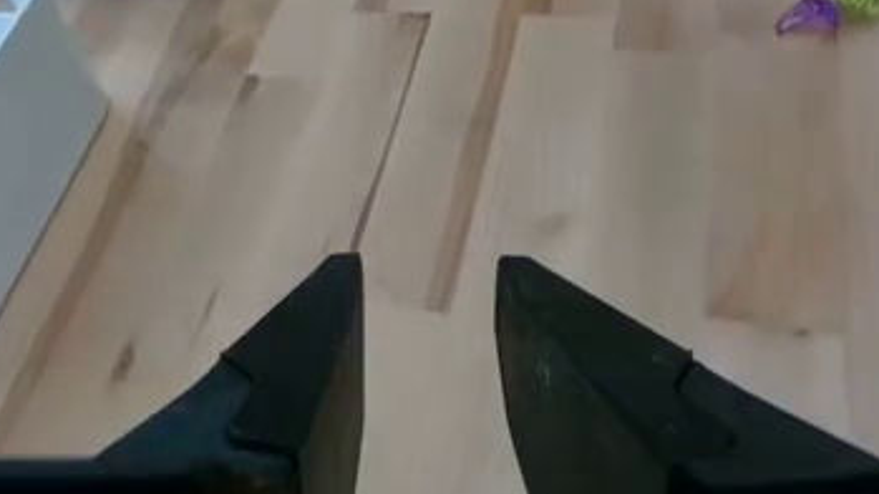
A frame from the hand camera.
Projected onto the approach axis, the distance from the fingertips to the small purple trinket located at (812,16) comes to 24.3cm.
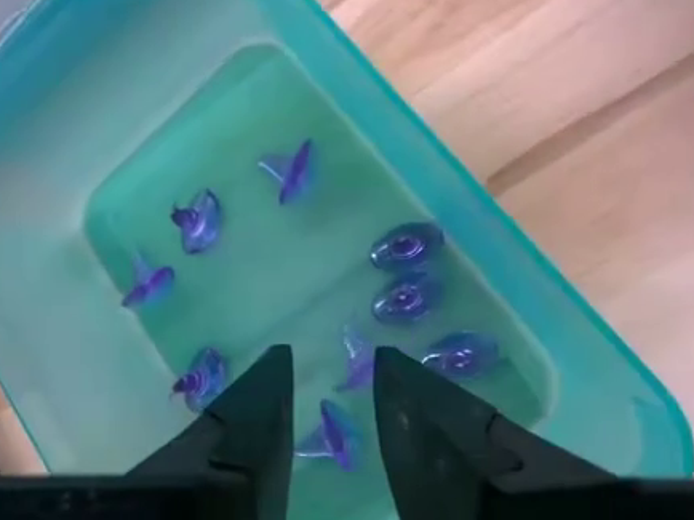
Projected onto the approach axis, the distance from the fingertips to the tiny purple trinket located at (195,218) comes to 9.3cm.
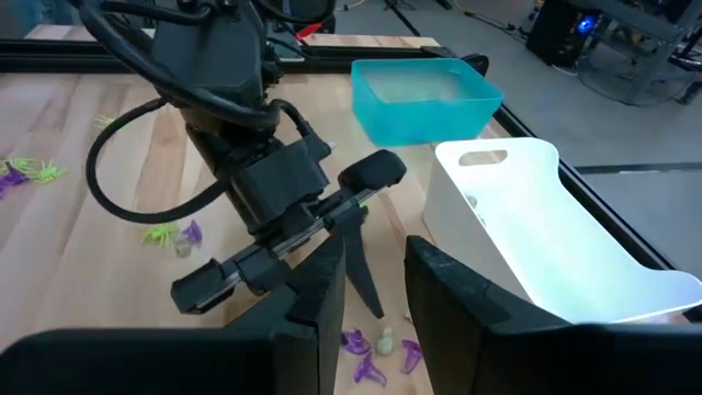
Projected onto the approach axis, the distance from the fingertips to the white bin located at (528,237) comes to 23.7cm.
